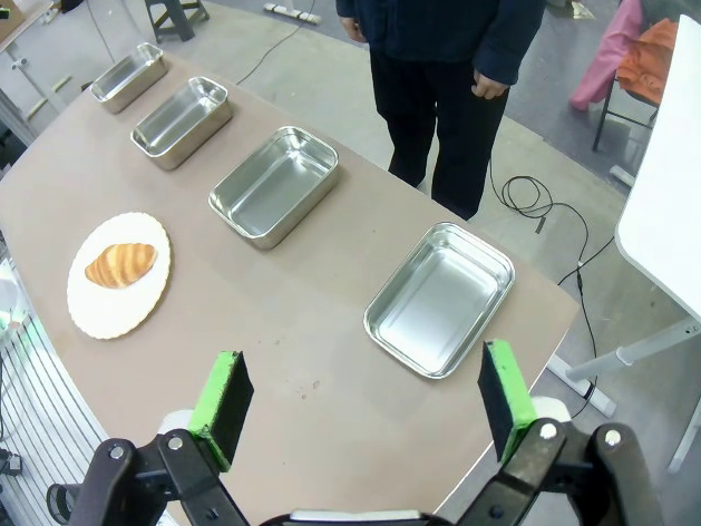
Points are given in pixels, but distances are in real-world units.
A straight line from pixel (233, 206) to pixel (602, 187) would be 168cm long.
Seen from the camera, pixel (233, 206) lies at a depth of 62cm.
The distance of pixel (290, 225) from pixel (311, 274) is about 8cm.
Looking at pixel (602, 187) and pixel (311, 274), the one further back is pixel (602, 187).
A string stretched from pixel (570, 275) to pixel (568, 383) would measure 43cm.
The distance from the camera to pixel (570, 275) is 144cm.
